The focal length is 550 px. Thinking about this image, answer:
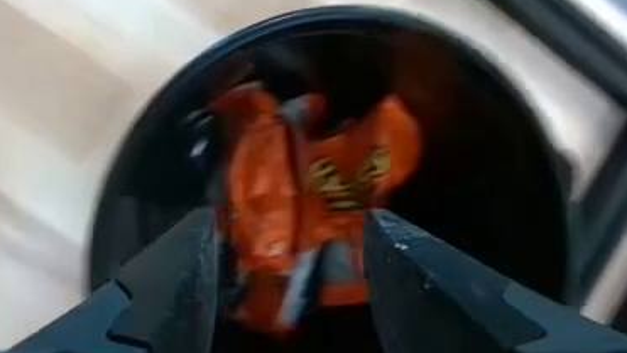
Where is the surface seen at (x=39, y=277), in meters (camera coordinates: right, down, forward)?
(-0.125, 0.047, 0.241)

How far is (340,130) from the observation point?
23.1 cm

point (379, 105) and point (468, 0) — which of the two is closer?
point (379, 105)

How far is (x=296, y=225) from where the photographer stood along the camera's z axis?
0.23 metres

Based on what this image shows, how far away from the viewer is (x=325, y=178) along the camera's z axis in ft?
0.75

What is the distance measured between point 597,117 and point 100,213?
276 millimetres

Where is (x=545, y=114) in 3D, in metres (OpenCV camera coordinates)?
(0.122, -0.034, 0.306)

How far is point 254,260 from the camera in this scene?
9.11 inches

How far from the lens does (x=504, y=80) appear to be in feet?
0.55

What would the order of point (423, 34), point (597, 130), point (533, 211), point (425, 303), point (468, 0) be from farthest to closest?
point (597, 130) > point (468, 0) > point (533, 211) > point (423, 34) > point (425, 303)

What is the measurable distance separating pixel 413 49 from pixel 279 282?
11.6 centimetres

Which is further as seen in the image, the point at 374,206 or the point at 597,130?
the point at 597,130

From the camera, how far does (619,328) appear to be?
12.54 inches

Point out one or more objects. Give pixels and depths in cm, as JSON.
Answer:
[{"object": "black cup", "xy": [475, 184], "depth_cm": 21.2}]

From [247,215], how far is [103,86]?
0.299 feet

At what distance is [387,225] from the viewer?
10.0 centimetres

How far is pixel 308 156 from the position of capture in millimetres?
232

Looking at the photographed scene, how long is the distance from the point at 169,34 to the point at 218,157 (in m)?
0.07
